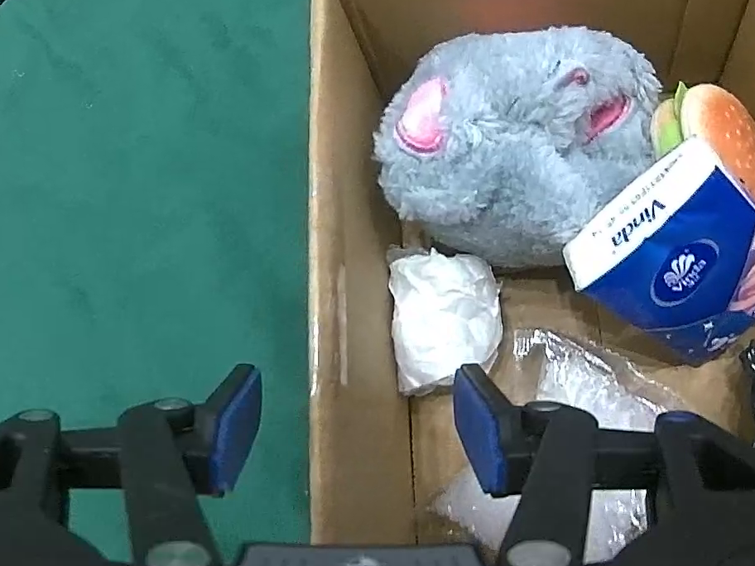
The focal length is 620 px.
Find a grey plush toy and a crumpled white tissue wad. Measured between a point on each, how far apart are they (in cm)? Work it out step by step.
Grey plush toy: at (499, 150), depth: about 15.8 cm
Crumpled white tissue wad: at (441, 324), depth: about 18.5 cm
Difference across the image: about 5.1 cm
Depth difference = 18.5 - 15.8 = 2.7 cm
Distance = sqrt(difference across the image^2 + depth difference^2) = sqrt(5.1^2 + 2.7^2) = 5.8 cm
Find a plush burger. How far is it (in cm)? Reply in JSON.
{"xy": [728, 125], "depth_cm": 16.5}
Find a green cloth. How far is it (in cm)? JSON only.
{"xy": [78, 141], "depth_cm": 33.1}
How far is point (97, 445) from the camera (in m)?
0.09
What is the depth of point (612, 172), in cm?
16.8
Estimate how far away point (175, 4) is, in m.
0.35
